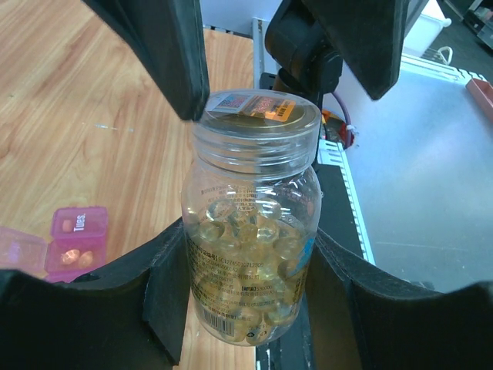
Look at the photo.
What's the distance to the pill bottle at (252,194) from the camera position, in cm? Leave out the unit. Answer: 8.9
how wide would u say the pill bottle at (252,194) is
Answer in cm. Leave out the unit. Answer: 4.8
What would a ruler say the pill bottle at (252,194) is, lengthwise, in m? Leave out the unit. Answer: 0.094
